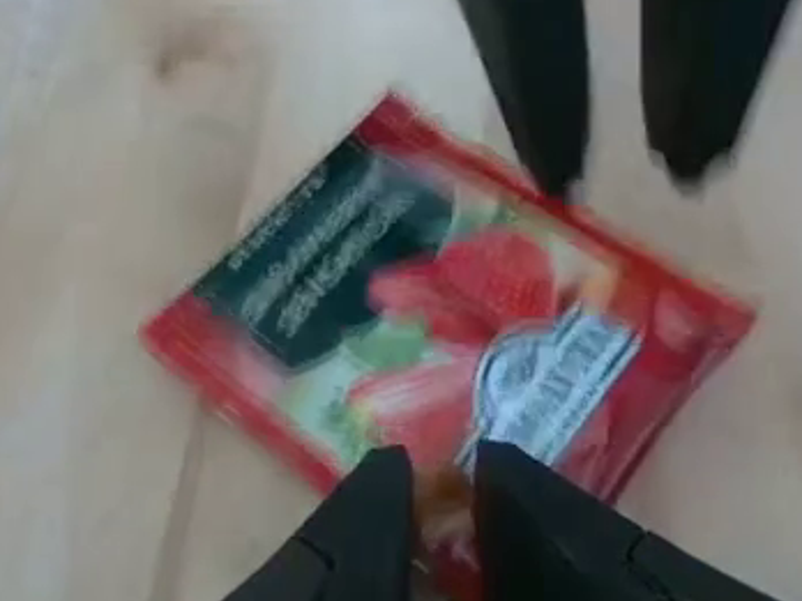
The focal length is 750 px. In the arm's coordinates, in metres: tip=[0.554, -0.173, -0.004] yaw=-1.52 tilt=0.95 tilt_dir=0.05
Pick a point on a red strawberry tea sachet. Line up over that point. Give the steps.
Red strawberry tea sachet: at (406, 305)
Where the gripper would land: (435, 461)
Gap right in the image ≈ -0.004 m
Gap up in the image ≈ 0.021 m
Image right, in the arm's axes = (cos(yaw), sin(yaw)) = (cos(-1.52), sin(-1.52)) = (0.051, -0.999)
Image up, in the arm's axes = (-sin(yaw), cos(yaw)) = (0.999, 0.051)
Move = gap right × image right + gap up × image up = -0.004 × (0.051, -0.999) + 0.021 × (0.999, 0.051) = (0.021, 0.005) m
New position = tip + move = (0.554, -0.173) + (0.021, 0.005) = (0.575, -0.168) m
Length of the move = √(0.021² + 0.005²) = 0.022 m
Lined up to begin with (within 0.02 m)? 0.022 ≥ 0.02, so no
